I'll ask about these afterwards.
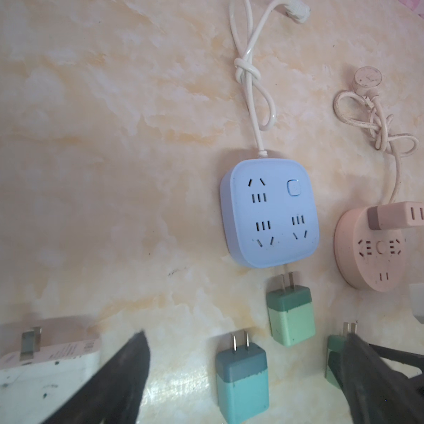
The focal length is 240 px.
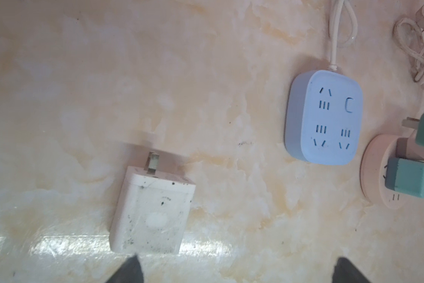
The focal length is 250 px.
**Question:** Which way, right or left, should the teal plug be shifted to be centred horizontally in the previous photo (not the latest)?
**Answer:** Left

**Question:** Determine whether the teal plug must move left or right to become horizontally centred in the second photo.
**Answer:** Left

